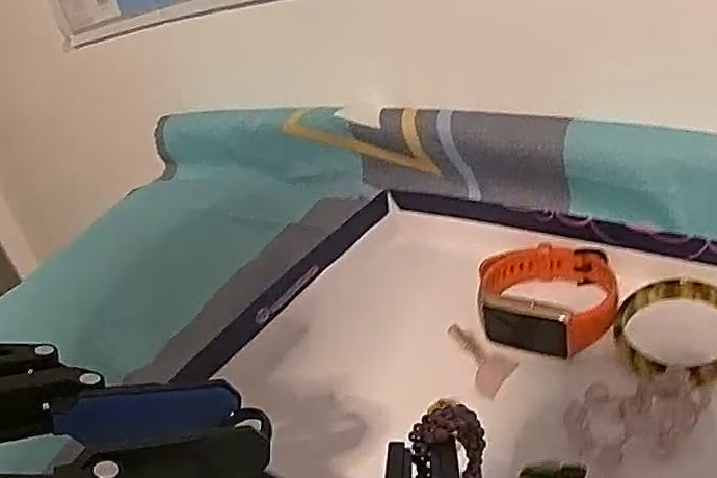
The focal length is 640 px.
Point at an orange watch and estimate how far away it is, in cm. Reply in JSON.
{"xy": [516, 322], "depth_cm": 27.7}
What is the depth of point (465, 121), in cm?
40.5
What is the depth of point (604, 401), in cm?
24.8
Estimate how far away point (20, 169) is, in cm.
104.0
